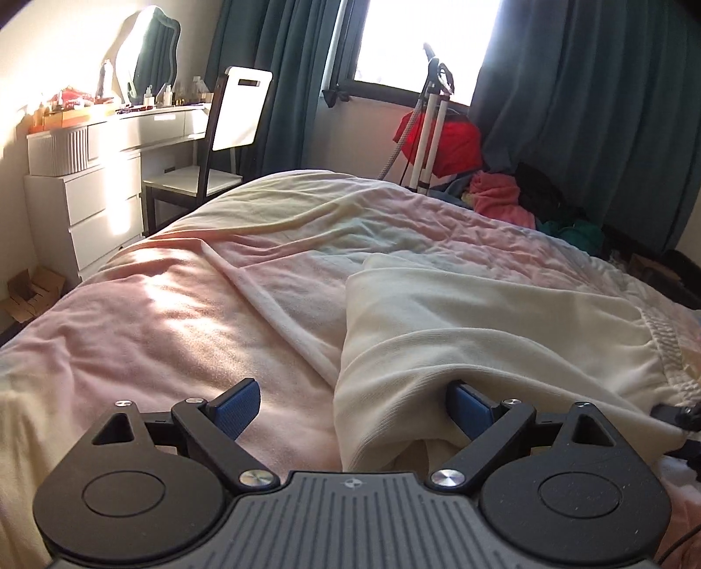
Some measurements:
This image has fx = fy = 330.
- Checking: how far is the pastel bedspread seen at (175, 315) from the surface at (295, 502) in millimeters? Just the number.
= 243
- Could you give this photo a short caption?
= Robot gripper over a sunlit bed
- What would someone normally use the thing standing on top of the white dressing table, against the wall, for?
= Looking at their reflection
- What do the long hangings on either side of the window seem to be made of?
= Dark blue-green fabric
